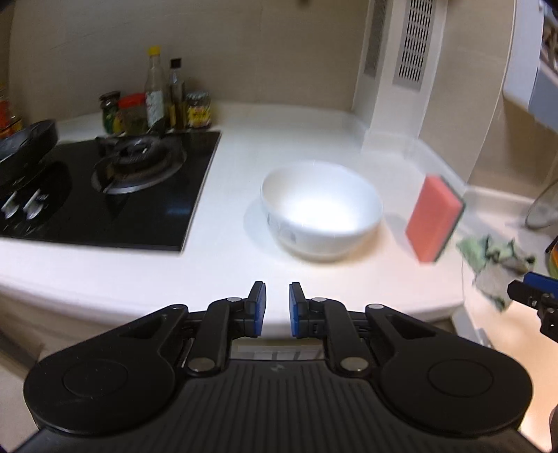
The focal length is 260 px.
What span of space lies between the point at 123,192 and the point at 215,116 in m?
0.369

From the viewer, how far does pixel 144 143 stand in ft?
1.523

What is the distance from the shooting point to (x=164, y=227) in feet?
1.120

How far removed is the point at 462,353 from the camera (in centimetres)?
5.5

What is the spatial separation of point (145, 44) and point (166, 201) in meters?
0.501

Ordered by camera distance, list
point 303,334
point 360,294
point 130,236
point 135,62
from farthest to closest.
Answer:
point 135,62, point 130,236, point 360,294, point 303,334

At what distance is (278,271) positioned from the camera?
30.6 cm

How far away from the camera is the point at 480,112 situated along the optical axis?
34.5cm

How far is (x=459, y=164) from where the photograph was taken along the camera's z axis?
43.1 cm

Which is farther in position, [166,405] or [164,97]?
[164,97]

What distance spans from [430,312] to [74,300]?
1.439ft

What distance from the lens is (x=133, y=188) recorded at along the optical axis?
401 millimetres

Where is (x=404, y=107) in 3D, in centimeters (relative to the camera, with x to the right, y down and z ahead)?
(30.2, -29.4, 53.1)

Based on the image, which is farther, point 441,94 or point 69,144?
point 69,144

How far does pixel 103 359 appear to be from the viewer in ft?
0.174

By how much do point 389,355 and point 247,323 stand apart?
0.055m

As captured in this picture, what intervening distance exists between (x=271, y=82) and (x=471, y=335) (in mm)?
697

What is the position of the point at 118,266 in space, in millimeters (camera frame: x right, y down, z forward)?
(-205, 48, 284)

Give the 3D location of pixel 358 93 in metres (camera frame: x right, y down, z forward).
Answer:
(0.216, -0.367, 0.620)

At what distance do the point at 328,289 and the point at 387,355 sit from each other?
0.227m

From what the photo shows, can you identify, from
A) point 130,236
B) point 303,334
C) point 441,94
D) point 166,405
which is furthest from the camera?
point 441,94

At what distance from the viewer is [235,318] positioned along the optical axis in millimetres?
96

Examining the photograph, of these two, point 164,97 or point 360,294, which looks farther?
point 164,97
